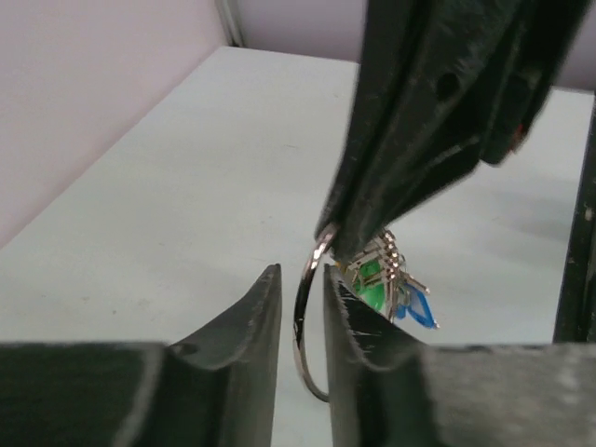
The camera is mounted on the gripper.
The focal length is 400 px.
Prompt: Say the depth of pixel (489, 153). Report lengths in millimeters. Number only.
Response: 171

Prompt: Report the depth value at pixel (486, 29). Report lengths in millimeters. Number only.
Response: 112

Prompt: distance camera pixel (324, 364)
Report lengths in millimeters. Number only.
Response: 404

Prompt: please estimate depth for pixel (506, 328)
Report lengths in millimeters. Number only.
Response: 395

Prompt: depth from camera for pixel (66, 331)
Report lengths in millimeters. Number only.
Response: 484

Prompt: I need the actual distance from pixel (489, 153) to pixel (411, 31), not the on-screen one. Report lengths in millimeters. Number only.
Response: 70

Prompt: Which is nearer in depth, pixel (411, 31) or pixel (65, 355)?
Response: pixel (65, 355)

